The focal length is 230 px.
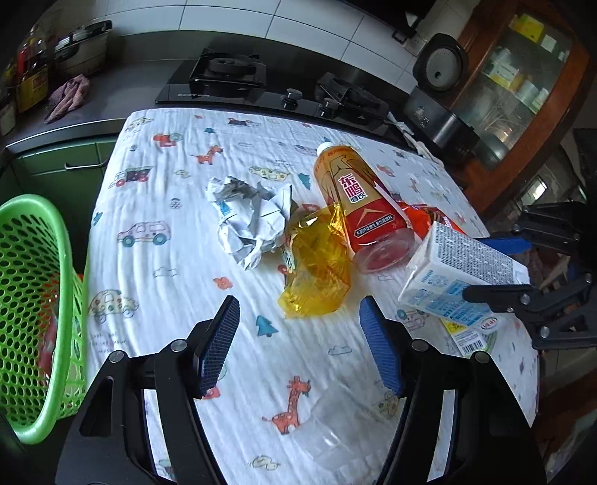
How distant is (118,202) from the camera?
180mm

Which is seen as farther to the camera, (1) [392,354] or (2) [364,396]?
(2) [364,396]

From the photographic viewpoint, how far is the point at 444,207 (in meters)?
0.425

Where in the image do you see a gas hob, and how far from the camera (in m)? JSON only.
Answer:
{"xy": [261, 82], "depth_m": 0.498}

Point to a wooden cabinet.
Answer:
(522, 82)

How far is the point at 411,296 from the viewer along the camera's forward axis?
157mm

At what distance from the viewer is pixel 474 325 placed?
15.3 cm

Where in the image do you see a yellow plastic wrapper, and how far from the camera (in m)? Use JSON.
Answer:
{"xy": [317, 265], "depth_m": 0.166}

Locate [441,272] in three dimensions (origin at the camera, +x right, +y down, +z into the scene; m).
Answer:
(0.094, 0.021, 0.131)

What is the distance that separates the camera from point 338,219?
21.0 centimetres

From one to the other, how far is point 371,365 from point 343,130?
1.571 feet

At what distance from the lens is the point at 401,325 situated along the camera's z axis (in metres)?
0.088

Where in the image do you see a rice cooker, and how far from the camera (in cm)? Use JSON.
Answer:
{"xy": [440, 67], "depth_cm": 61.4}

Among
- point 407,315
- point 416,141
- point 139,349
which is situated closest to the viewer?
point 139,349

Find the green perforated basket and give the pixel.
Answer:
[33,298]

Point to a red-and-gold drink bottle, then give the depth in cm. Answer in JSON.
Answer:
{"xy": [358, 209], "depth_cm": 20.6}

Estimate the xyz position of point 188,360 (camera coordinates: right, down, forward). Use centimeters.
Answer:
(-3.9, 4.2, 6.6)

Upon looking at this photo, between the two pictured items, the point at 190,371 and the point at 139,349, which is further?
the point at 139,349

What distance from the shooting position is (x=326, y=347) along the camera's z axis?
6.98 inches

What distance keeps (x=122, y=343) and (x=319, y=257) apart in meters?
0.167

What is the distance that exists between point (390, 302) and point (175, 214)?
0.780 ft

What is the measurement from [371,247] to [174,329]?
17.3 centimetres

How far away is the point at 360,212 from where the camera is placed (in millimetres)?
203
